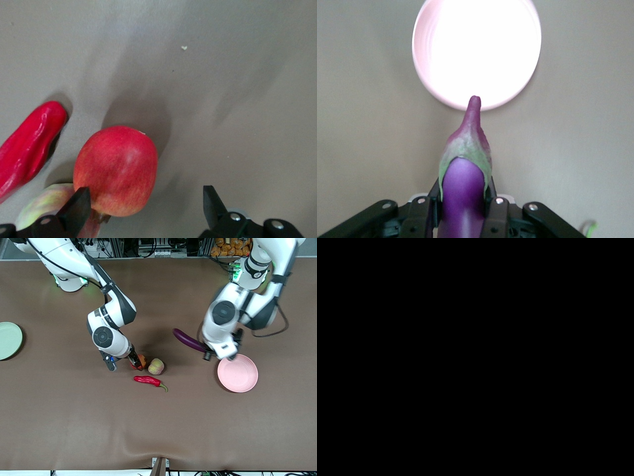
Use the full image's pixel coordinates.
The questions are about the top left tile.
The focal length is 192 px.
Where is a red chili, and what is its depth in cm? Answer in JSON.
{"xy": [27, 146], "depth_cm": 16.4}
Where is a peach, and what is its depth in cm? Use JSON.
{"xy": [42, 203], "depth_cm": 17.0}
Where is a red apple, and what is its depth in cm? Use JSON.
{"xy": [116, 168], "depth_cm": 14.1}
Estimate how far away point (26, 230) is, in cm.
10.2
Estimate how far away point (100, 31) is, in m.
0.17
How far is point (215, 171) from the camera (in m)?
0.23
